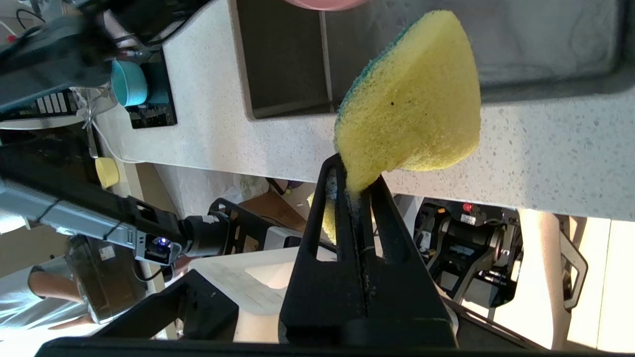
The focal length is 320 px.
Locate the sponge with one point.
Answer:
(412, 98)

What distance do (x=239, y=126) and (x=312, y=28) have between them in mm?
263

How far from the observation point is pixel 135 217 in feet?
1.792

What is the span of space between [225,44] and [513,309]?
106.4 cm

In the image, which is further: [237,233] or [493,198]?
[237,233]

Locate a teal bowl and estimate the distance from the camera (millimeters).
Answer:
[128, 83], 787 millimeters

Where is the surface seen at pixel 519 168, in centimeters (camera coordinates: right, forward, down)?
(18.8, 29.8, -0.9)

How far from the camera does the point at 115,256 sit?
1260 millimetres

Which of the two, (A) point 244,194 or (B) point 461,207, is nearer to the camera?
(B) point 461,207

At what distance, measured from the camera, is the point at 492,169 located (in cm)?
31.4

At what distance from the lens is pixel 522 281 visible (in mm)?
923

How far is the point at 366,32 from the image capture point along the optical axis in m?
0.601

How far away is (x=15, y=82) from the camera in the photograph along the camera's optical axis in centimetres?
31.1

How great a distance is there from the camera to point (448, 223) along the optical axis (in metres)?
1.081

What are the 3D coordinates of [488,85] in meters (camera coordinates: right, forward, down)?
(0.254, 0.474, -0.139)

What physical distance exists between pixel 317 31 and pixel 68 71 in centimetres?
47.5

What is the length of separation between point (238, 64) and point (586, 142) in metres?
0.500

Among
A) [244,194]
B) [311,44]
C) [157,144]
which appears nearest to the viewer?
[311,44]

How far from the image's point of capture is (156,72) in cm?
79.0
